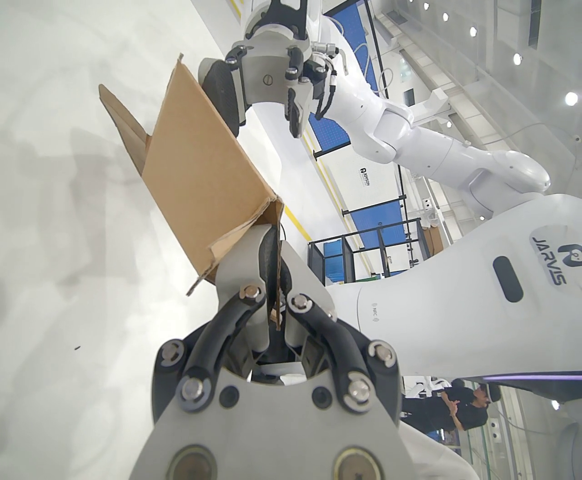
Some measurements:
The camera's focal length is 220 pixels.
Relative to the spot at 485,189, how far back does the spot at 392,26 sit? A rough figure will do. Approximately 4034 millimeters
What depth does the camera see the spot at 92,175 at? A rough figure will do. Approximately 215 millimeters
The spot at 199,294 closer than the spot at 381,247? Yes
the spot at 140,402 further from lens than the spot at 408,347 No
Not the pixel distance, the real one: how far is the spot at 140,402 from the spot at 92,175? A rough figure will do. Approximately 238 millimeters
